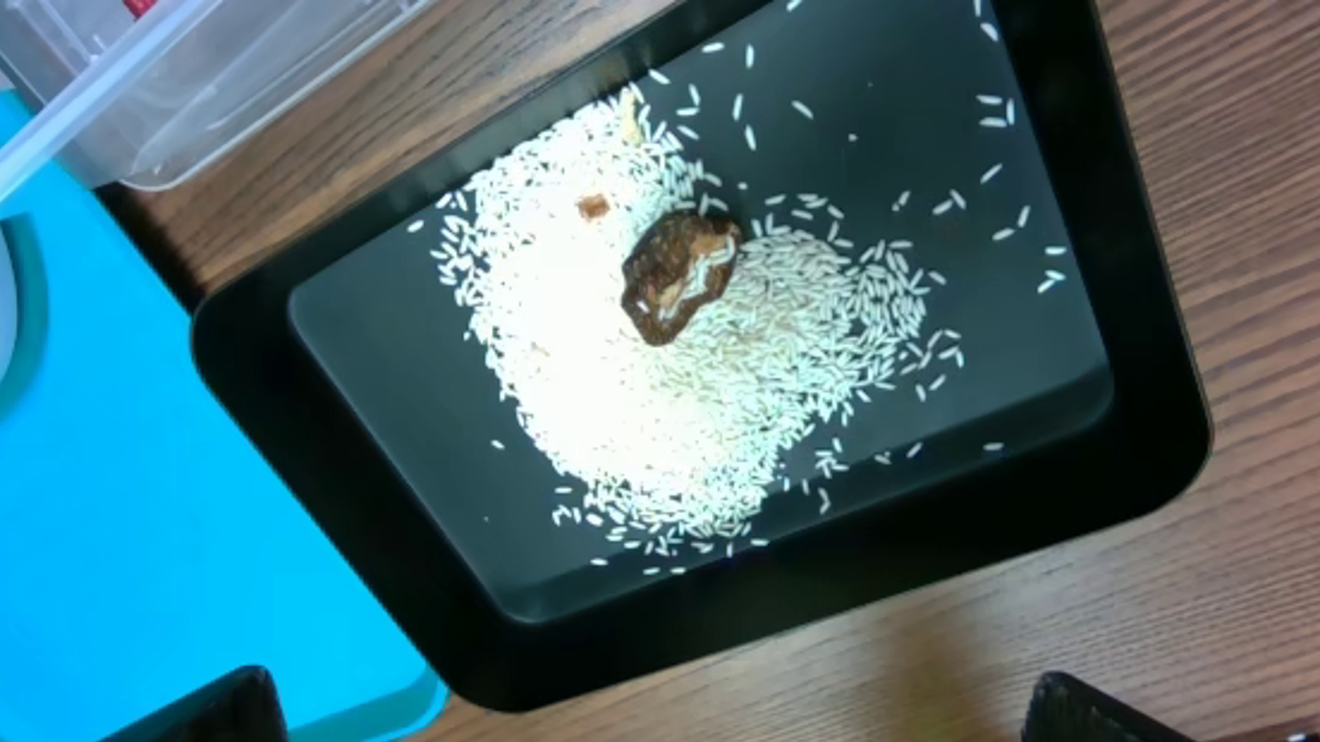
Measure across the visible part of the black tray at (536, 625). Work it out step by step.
Real size: about 27.1 cm
Opposite edges: (275, 463), (1138, 186)
Size in pixels = sqrt((1138 - 275)^2 + (463 - 186)^2) = 906 px
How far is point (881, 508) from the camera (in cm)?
28.1
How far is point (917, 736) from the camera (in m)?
0.334
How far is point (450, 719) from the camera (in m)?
0.368
